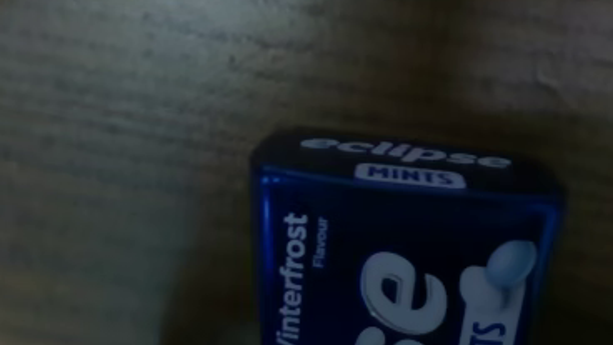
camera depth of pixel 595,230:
0.081m
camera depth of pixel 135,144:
0.091m
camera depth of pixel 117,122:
0.091m
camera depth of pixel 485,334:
0.068m
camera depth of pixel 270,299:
0.073m
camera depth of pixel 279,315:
0.073m
